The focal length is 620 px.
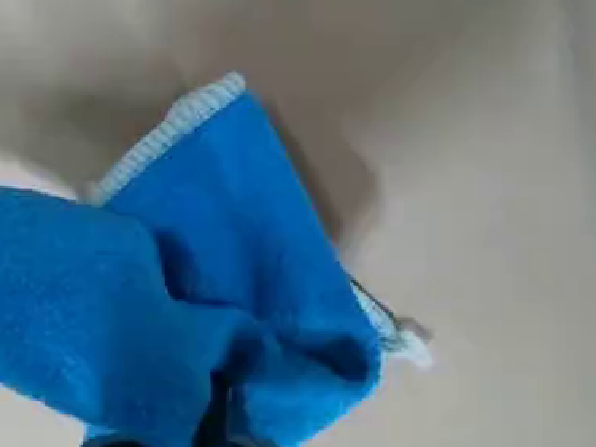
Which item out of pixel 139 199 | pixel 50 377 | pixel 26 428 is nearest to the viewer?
pixel 50 377

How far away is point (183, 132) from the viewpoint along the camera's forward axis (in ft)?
0.506

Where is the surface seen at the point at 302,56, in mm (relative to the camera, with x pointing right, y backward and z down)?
(1, -158, -43)

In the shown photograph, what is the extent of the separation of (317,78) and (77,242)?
74 millimetres

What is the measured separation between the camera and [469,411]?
22.5 centimetres

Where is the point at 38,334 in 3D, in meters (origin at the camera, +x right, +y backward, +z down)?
(-0.055, -0.126, 0.024)

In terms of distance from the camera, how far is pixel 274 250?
0.519 ft

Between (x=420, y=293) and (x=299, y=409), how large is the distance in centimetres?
6.1

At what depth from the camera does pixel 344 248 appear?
0.617ft

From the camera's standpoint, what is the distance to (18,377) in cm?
12.6

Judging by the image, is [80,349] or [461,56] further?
[461,56]

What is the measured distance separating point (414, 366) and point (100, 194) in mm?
121

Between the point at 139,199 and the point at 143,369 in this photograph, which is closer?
the point at 143,369

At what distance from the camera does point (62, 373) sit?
0.126 m

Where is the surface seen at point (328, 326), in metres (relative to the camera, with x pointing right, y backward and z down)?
(0.007, -0.160, 0.026)

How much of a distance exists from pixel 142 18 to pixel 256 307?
0.079 metres

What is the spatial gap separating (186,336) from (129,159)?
4.7 centimetres

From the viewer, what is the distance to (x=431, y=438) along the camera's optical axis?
0.232 metres

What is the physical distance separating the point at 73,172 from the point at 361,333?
0.093 metres

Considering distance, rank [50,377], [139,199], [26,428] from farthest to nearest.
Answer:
[26,428] → [139,199] → [50,377]

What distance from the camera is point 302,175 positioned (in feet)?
0.580

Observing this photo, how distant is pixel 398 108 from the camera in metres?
0.166
